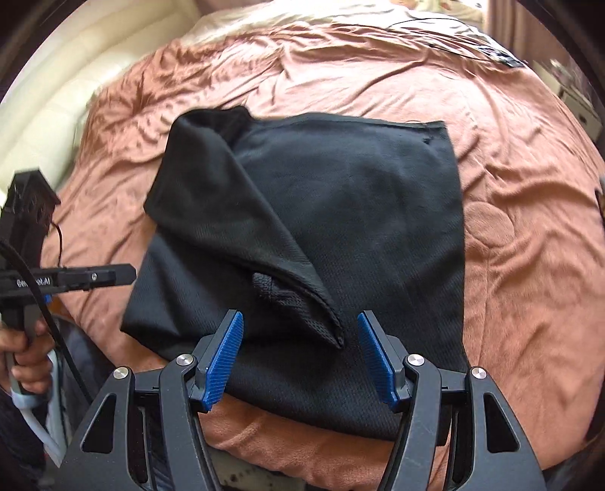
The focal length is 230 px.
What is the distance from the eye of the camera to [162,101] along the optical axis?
50.0 cm

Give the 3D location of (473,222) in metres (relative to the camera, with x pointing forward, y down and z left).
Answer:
(0.194, -0.035, -0.181)

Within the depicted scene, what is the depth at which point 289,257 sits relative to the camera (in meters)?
0.187

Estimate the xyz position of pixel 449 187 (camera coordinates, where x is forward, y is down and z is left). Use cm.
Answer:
(20.6, -7.2, -15.9)

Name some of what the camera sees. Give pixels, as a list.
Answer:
- cream headboard (57,113)

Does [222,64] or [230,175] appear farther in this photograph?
[222,64]

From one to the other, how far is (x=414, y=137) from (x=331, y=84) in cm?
20.5

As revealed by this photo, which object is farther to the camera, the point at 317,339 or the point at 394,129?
the point at 394,129

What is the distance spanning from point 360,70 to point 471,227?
372mm

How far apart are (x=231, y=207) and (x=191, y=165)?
90 millimetres

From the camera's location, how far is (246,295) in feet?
0.642

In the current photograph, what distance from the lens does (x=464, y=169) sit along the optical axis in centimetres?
22.2

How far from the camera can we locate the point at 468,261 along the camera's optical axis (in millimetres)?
178

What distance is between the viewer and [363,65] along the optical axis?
353 millimetres

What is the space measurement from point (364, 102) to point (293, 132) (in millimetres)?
135

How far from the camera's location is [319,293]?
6.56 inches

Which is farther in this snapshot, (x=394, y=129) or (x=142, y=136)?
(x=142, y=136)

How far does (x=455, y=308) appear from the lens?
162 mm
